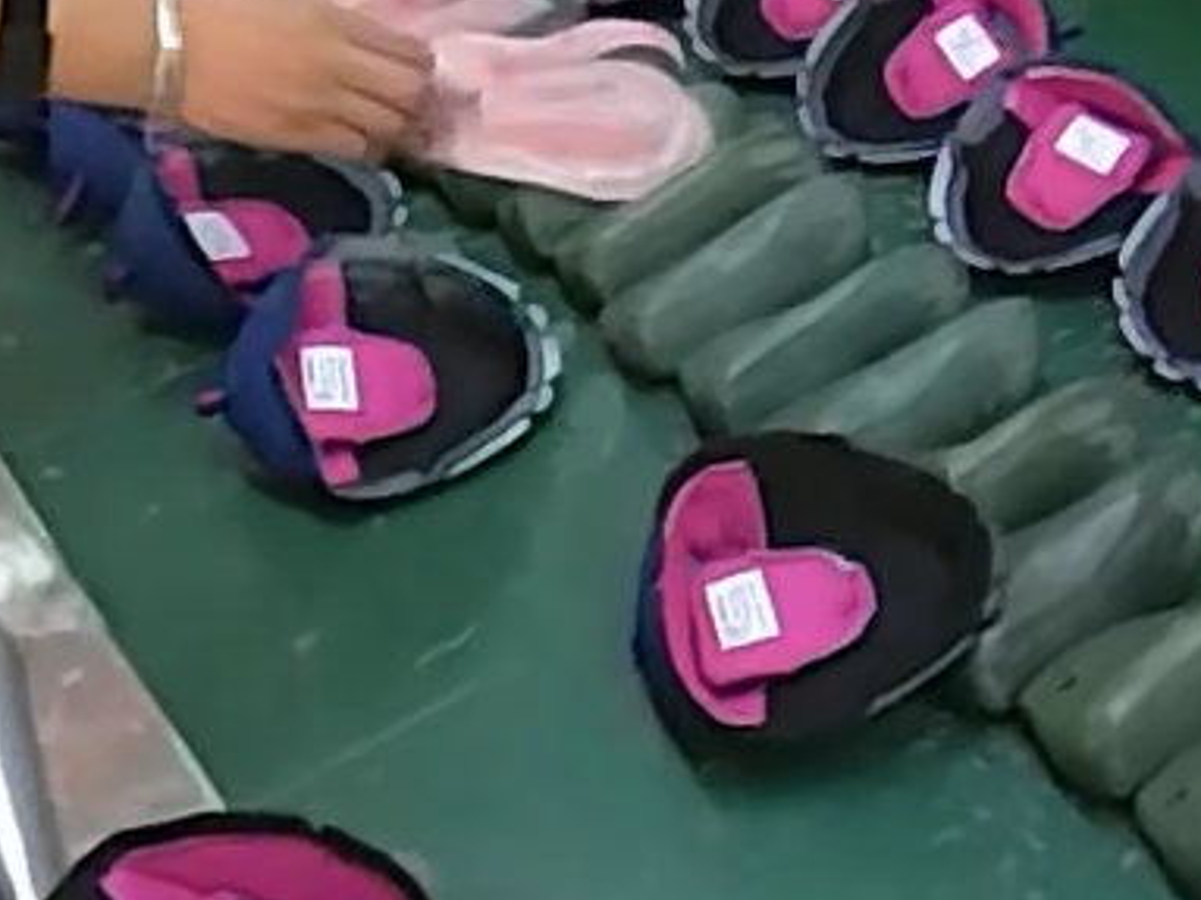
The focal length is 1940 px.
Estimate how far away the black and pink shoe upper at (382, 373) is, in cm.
97.7
